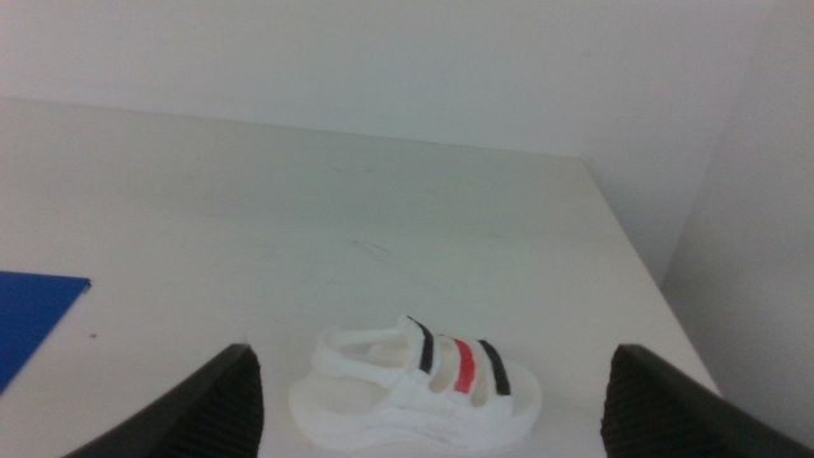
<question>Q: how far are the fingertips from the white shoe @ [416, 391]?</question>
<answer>Looks like 20.0 centimetres.</answer>
